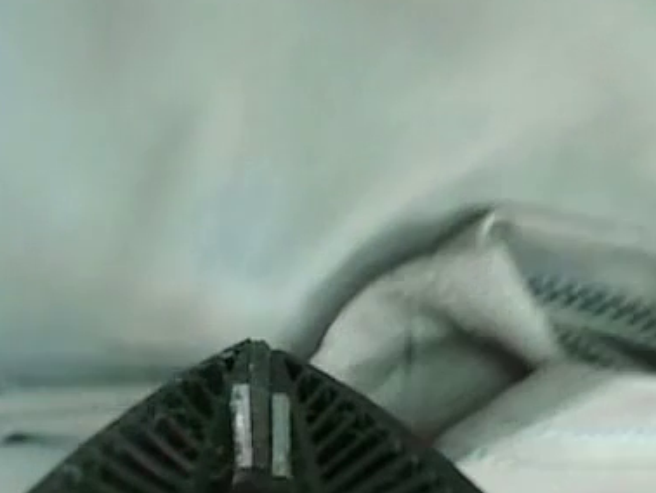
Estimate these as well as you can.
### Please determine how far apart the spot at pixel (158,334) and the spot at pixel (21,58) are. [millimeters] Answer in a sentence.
Going straight from the spot at pixel (158,334) to the spot at pixel (21,58) covers 51 millimeters.

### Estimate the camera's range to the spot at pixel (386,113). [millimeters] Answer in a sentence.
The depth at the spot at pixel (386,113) is 121 millimeters.

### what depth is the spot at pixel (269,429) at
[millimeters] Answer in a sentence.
In camera coordinates, the spot at pixel (269,429) has a depth of 120 millimeters.

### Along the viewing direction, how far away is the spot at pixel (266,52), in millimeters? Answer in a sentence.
The spot at pixel (266,52) appears at a camera distance of 120 millimeters.

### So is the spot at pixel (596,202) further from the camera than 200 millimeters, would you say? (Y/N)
N

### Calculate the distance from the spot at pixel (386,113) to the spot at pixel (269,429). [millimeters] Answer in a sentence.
Between the spot at pixel (386,113) and the spot at pixel (269,429), the distance is 52 millimeters.

